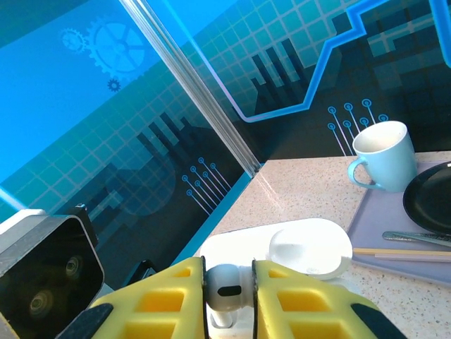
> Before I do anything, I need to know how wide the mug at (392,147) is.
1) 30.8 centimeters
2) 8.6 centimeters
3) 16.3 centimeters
2)
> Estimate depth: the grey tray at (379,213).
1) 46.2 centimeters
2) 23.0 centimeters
1)
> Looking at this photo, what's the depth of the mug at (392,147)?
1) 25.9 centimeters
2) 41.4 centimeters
2)
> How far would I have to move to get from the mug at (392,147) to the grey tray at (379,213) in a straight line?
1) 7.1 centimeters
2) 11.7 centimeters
2)
